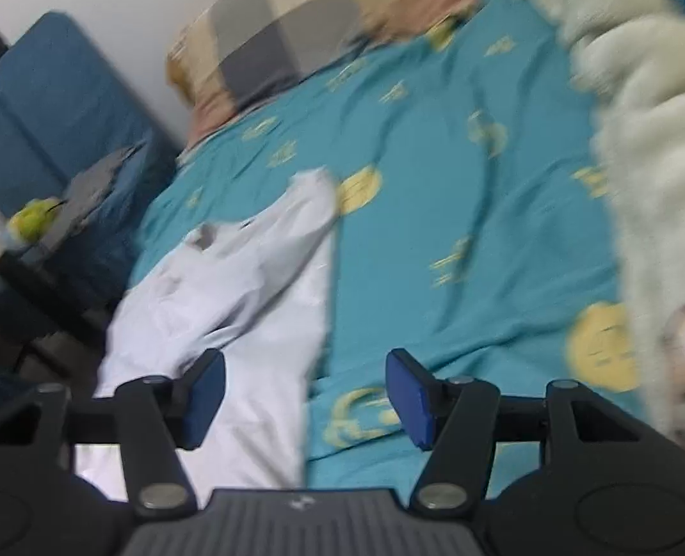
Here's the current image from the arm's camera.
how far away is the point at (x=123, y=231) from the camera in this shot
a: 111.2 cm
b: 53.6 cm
a
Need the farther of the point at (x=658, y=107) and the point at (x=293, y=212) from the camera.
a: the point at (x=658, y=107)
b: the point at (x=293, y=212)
b
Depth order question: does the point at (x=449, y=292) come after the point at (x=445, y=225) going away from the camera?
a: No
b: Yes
a
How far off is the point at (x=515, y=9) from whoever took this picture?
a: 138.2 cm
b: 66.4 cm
b
